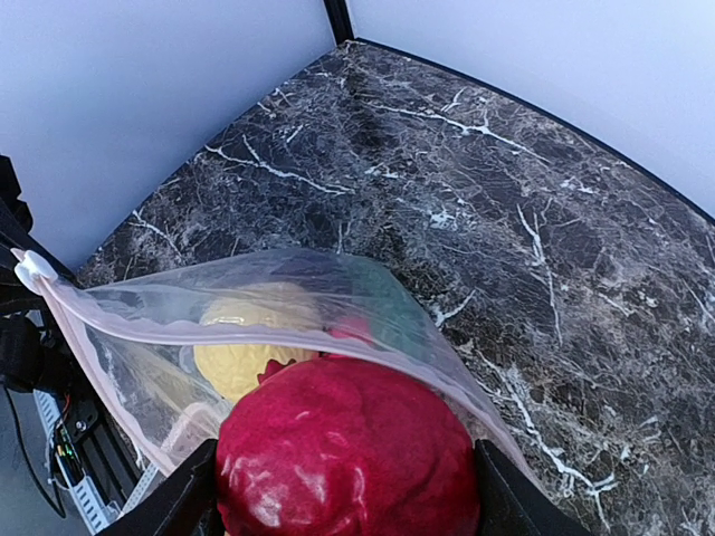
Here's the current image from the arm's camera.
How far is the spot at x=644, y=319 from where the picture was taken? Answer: The spot at x=644, y=319 sits about 0.32m away.
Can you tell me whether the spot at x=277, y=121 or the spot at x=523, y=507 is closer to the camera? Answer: I'd say the spot at x=523, y=507.
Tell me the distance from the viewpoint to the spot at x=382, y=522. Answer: Somewhere near 0.06m.
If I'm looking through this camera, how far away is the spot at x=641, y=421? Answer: 0.28m or so.
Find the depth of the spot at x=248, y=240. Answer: Estimated at 0.47m.
